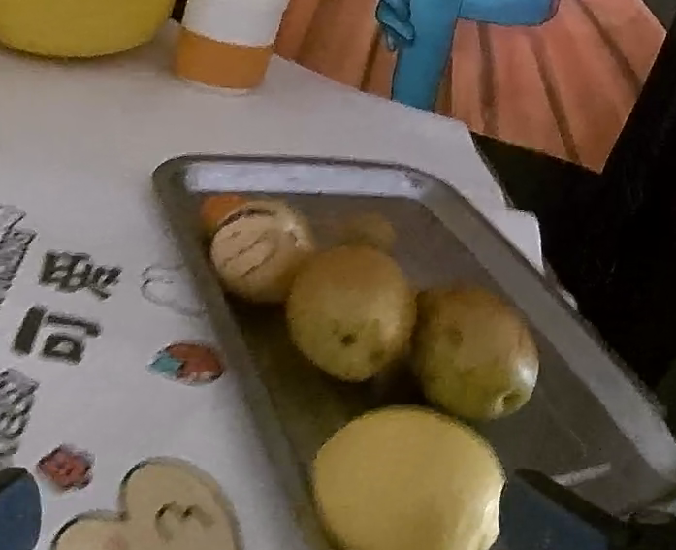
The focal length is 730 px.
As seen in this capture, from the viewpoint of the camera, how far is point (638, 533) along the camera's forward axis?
0.299ft

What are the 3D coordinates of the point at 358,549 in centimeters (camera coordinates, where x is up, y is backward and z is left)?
(-8.5, -21.2, -0.7)

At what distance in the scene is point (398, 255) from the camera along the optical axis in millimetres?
412

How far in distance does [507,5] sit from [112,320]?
0.78 metres

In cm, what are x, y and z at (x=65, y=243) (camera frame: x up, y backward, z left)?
(1.6, -33.2, 13.2)

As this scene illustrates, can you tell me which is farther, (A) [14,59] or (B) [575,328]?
(A) [14,59]

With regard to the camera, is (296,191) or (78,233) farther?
(296,191)

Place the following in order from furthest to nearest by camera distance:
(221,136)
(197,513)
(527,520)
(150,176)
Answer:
(221,136), (150,176), (197,513), (527,520)

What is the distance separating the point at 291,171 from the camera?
44.7 centimetres

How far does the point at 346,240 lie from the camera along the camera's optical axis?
393mm

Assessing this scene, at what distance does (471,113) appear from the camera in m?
0.98

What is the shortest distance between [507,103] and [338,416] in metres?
0.79

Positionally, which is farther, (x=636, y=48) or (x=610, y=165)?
(x=610, y=165)

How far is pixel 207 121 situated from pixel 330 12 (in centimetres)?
45.4

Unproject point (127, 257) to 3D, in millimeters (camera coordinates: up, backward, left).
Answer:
(9, -339, 102)

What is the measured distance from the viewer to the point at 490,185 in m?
0.58

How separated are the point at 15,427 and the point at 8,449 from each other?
11 millimetres

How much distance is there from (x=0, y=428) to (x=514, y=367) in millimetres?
198

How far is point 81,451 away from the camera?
0.758 ft

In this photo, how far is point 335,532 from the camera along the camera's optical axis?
21.7 centimetres

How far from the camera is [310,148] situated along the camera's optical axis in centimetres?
52.2

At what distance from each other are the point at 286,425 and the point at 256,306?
0.07 meters

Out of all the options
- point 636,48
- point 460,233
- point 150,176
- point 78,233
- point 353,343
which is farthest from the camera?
point 636,48
